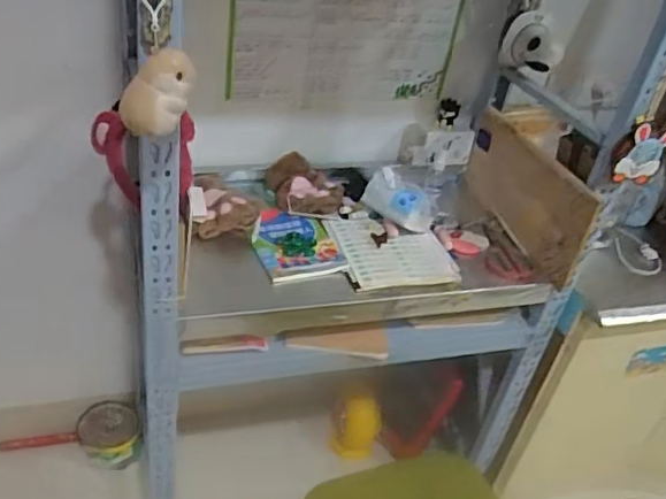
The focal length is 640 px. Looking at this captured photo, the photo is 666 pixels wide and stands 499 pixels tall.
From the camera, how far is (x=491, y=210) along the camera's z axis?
134.3cm

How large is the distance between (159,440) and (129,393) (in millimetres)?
488

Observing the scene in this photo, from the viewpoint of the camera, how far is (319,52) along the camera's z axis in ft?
4.129

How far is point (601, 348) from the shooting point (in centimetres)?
133.1

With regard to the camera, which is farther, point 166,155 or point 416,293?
point 416,293

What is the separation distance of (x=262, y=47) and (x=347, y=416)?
100.7cm

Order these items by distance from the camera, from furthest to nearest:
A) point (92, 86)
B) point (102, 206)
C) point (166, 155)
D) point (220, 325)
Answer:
1. point (102, 206)
2. point (92, 86)
3. point (220, 325)
4. point (166, 155)

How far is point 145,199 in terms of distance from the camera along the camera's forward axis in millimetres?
854

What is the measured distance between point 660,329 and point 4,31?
139.0 cm

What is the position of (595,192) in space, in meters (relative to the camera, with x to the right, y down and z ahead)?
(0.440, -0.096, 1.103)

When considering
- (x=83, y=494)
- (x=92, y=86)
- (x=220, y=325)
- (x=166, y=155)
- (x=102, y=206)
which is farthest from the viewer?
(x=83, y=494)

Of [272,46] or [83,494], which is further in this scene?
[83,494]

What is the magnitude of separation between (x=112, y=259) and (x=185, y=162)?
598mm

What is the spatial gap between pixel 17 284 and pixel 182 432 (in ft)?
2.092

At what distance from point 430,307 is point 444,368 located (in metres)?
0.557

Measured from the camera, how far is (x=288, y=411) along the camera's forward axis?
177.3 centimetres

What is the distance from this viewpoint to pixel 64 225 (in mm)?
1353

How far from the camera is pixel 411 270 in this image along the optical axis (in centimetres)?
116.9

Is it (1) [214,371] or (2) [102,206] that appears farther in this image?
(2) [102,206]

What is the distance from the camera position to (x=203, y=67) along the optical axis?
3.813 feet

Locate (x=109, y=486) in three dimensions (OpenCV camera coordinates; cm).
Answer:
(-56.0, 59.6, 157.7)

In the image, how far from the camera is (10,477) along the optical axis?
1.539 meters

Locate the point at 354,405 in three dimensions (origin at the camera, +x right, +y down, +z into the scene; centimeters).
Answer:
(5.8, 42.3, 174.3)
